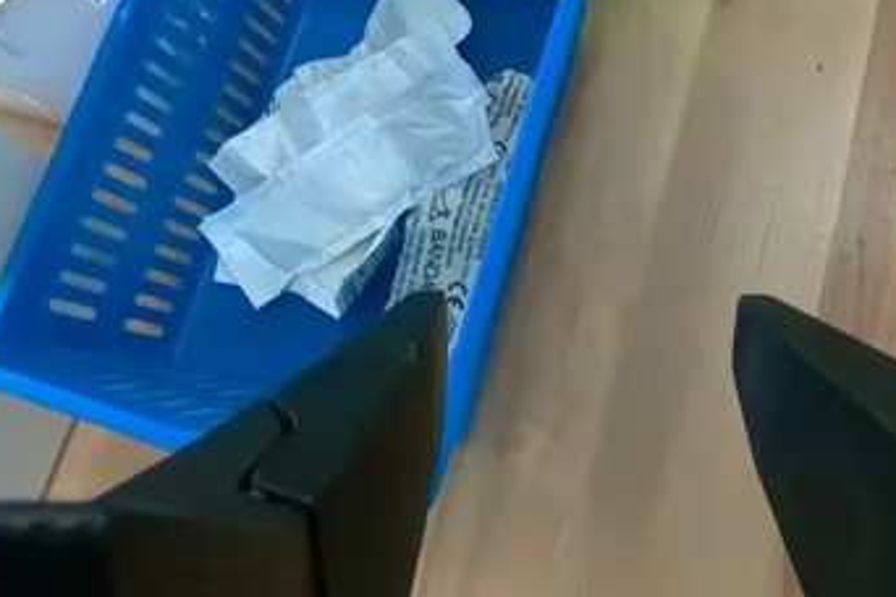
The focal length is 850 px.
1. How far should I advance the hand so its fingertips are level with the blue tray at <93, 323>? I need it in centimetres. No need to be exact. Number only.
9
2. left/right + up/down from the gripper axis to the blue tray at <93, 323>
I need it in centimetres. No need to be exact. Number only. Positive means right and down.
[-12, 5]
